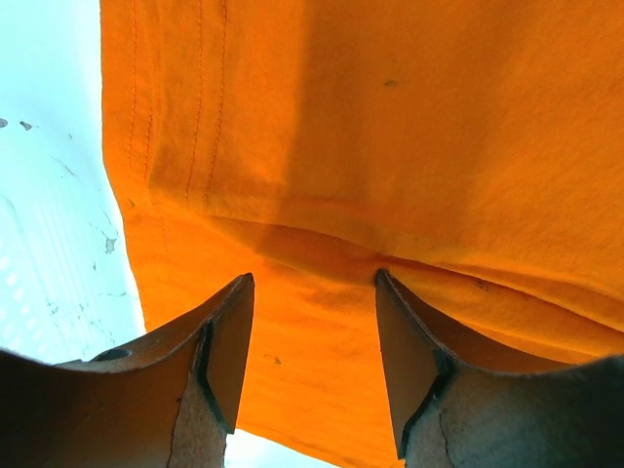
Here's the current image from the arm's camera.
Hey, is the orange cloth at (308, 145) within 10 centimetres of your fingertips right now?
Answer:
yes
